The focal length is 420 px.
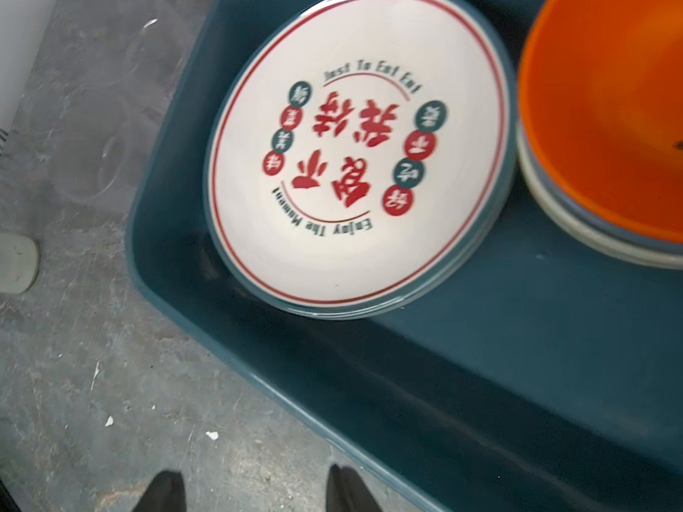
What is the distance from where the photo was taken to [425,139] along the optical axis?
0.257m

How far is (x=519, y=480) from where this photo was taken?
0.773 feet

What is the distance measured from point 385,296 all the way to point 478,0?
0.557 ft

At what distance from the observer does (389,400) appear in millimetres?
262

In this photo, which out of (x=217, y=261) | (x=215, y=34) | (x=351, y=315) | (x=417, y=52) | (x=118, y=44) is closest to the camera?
(x=351, y=315)

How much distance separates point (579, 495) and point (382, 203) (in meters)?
0.166

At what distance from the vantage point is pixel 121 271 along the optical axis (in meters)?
0.369

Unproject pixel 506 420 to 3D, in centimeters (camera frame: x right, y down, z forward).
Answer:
(8.4, 8.2, 24.7)

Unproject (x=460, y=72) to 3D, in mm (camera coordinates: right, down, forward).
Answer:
(63, -96, 249)

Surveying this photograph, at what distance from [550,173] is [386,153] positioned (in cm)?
11.2

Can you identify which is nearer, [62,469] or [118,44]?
[62,469]

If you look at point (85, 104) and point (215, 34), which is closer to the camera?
point (215, 34)

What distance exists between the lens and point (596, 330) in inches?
9.52

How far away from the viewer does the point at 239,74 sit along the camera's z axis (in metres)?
0.298

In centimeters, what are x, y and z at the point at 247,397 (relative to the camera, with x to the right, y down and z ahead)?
(-7.2, 9.9, 30.4)

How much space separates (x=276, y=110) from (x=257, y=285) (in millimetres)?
125

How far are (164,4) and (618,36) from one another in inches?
16.05

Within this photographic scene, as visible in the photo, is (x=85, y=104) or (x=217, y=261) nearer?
(x=217, y=261)

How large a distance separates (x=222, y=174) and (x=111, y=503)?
0.283 m

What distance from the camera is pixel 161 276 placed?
0.282 meters

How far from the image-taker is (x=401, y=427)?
245mm

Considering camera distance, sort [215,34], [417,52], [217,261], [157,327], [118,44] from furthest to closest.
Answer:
[118,44] → [157,327] → [217,261] → [215,34] → [417,52]

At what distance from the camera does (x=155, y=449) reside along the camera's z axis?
32.2 centimetres
